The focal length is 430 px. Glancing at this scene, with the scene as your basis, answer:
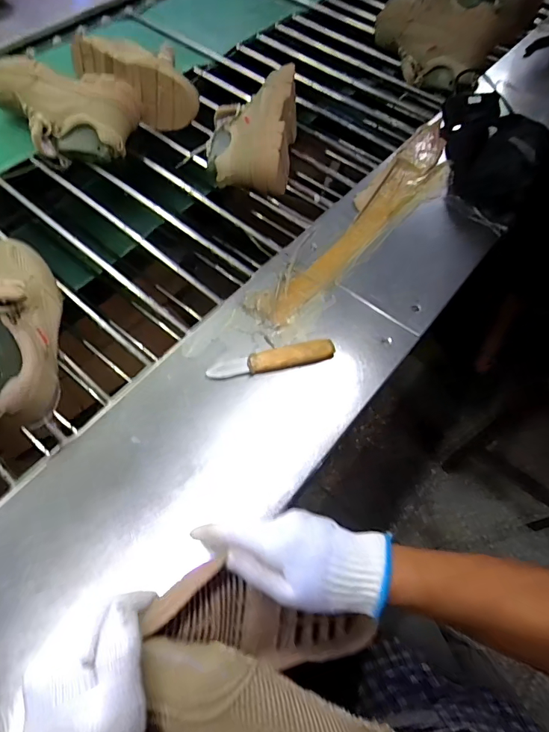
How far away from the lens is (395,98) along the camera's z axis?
974 millimetres

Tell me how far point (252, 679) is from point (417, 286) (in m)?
0.50

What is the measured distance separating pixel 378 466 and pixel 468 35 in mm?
1020

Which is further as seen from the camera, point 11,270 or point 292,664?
point 11,270

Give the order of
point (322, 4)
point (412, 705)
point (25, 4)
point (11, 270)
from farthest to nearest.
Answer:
1. point (322, 4)
2. point (25, 4)
3. point (11, 270)
4. point (412, 705)

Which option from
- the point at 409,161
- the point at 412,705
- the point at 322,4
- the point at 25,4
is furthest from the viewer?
the point at 322,4

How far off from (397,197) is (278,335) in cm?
33.6

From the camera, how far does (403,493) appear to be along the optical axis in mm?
1205

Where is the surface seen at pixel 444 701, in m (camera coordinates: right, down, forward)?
(0.177, 0.349, 0.452)

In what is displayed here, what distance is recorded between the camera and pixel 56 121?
735 millimetres

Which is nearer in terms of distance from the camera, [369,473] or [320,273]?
[320,273]

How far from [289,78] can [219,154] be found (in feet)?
0.63

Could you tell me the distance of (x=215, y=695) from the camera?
0.997 feet

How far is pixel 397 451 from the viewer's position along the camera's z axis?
1260 mm

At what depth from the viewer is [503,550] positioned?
1158 millimetres

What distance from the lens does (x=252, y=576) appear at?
376mm

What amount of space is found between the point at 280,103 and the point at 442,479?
1041 mm

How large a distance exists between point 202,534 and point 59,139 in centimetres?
72.6

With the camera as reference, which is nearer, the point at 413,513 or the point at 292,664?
the point at 292,664

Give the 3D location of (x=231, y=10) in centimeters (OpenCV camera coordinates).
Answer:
(-11.2, -92.5, 109.6)

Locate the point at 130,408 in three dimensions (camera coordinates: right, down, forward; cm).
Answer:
(-17.1, 5.1, 50.6)

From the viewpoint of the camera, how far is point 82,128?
28.74 inches

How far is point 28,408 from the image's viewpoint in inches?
19.32
